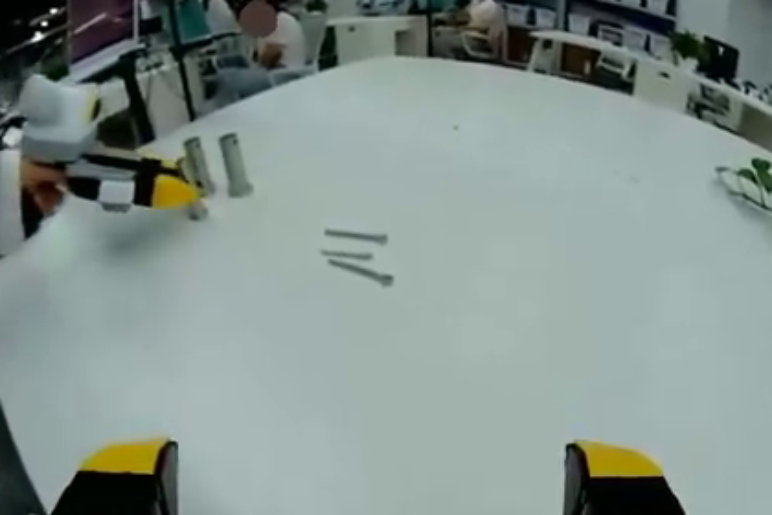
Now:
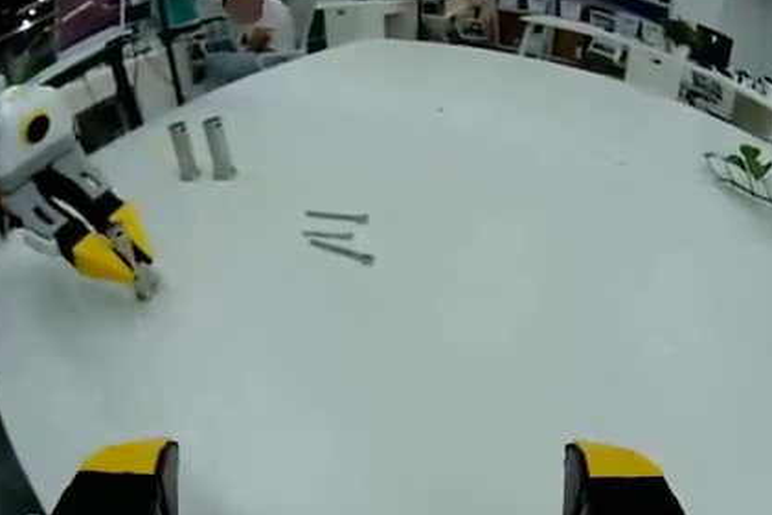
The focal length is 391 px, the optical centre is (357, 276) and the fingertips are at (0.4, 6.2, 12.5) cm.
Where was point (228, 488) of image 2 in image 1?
[229, 492]
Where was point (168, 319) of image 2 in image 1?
[177, 329]
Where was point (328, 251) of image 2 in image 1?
[346, 270]
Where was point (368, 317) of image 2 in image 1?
[385, 336]
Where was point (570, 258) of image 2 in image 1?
[584, 276]
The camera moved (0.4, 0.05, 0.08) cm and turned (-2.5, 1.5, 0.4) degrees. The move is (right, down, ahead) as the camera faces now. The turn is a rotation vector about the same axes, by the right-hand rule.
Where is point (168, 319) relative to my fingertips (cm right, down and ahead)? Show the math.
Match in image 1: (177, 329)
Lens distortion: too large to triangulate
Estimated depth ≈ 24.2 cm
Right of the camera ≈ -12.9 cm
Down from the camera ≈ 2.9 cm
From the fingertips = (right, down, depth) - fingertips = (-12.9, 2.9, 24.2) - (0.4, 6.2, 12.5) = (-13.3, -3.3, 11.7) cm
If I closed now, would that point be between the fingertips? no
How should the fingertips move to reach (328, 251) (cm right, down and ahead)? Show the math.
Match in image 1: (346, 270)
Lens distortion: small
Without the rotation = (346, 270) rotated by (2.5, -1.5, -0.4) degrees = (336, 253)
Parallax in x = 336 - 328 = 8 px, too small to triangulate
Estimated depth ≈ 28.3 cm
Right of the camera = (x - centre x) * depth / focal length = (328 - 357) * 28.3 / 391 = -2.1 cm
Down from the camera = (y - centre y) * depth / focal length = (251 - 276) * 28.3 / 391 = -1.8 cm
From the fingertips = (right, down, depth) - fingertips = (-2.1, -1.8, 28.3) - (0.4, 6.2, 12.5) = (-2.5, -8.0, 15.8) cm
If I closed now, would that point be between the fingertips? no
